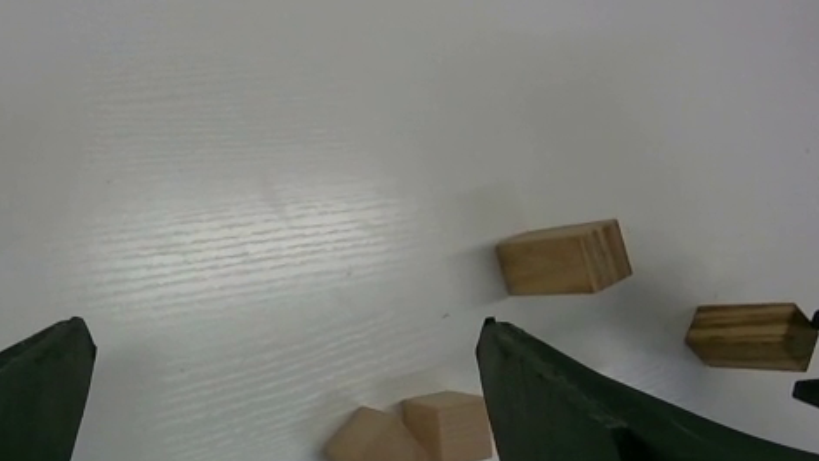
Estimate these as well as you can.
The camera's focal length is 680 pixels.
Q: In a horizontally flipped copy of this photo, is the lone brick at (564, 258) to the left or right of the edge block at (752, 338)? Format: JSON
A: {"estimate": "right"}
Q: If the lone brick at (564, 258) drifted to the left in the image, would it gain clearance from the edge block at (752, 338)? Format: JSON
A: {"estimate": "yes"}
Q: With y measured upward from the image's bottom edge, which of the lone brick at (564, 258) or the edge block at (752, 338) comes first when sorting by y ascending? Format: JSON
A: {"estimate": "the edge block"}
